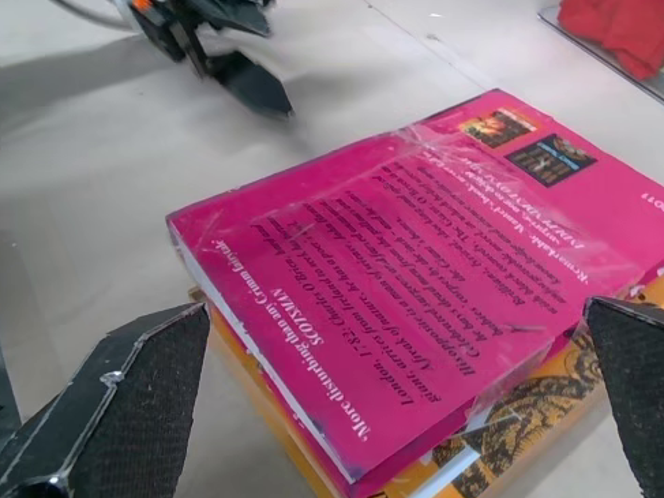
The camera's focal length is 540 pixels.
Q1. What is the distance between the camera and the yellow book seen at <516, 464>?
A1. It's 213 millimeters away.

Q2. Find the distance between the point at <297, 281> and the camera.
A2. Estimated at 231 millimeters.

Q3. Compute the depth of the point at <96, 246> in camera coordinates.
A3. Roughly 316 millimeters.

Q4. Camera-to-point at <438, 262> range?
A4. I'd estimate 242 millimeters.

